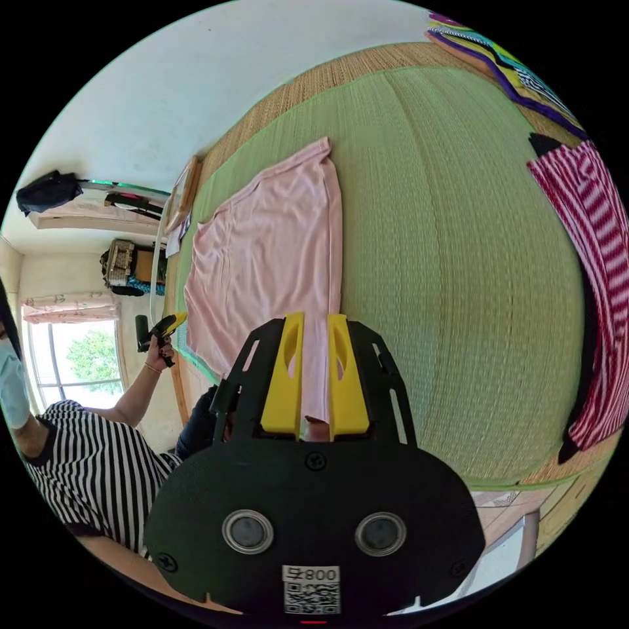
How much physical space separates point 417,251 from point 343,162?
184 mm

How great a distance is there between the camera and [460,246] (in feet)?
0.471

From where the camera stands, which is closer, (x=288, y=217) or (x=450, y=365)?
(x=450, y=365)

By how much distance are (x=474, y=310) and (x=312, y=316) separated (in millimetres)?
191

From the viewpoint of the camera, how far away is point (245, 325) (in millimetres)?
340

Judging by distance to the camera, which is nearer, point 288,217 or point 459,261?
point 459,261

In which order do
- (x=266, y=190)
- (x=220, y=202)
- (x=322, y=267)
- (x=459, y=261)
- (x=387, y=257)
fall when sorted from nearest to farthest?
(x=459, y=261), (x=387, y=257), (x=322, y=267), (x=266, y=190), (x=220, y=202)

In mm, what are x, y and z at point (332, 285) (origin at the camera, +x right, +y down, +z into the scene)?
(21, -43, 227)

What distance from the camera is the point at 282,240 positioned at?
0.282 metres

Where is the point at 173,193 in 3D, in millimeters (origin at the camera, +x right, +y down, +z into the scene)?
(-850, -753, 737)

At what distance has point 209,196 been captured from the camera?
1.661ft

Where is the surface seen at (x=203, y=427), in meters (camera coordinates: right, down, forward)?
(-0.280, 0.267, 0.360)

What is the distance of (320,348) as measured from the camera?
23.9 centimetres

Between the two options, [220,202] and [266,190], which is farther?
[220,202]

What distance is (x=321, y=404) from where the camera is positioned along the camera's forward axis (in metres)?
0.242

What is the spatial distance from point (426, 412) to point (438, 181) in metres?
0.260

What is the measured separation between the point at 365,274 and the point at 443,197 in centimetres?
13.2

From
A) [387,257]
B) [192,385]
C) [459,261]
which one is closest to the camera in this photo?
[459,261]

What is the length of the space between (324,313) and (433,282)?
134mm

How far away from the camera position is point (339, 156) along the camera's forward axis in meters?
0.220

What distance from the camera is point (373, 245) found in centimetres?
20.2

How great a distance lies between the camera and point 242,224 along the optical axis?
0.360 m

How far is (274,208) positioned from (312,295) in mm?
193
